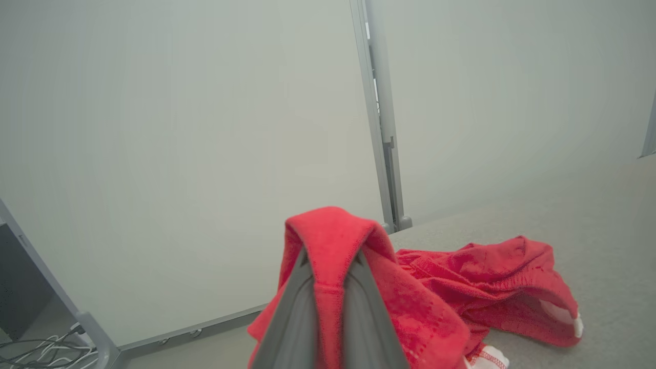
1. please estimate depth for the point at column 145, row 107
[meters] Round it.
0.58m
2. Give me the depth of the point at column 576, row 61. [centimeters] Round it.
72cm
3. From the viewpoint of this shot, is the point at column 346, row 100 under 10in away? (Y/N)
N
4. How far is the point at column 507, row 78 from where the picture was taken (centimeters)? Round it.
71cm
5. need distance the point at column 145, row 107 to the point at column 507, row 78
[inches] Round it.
38in
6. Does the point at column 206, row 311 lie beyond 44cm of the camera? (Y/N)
Y
